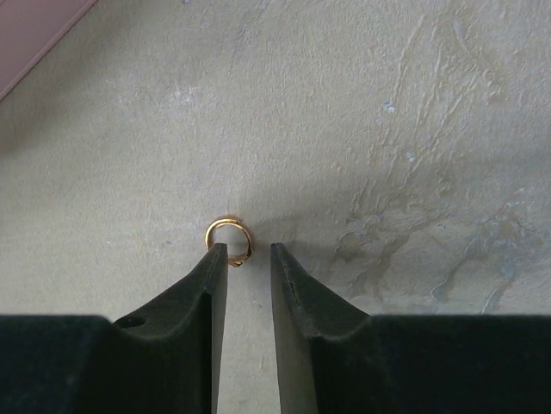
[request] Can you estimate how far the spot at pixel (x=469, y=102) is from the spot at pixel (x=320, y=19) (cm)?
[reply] ~5.7 centimetres
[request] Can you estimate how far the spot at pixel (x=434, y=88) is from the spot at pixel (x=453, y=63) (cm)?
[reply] ~0.9 centimetres
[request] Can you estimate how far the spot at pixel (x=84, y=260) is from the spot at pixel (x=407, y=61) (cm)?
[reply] ~16.0 centimetres
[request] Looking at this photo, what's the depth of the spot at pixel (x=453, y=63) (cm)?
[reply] ~12.5 centimetres
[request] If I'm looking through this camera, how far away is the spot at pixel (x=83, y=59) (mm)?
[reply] ~140 millimetres
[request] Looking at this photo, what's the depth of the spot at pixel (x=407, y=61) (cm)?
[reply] ~12.7 centimetres
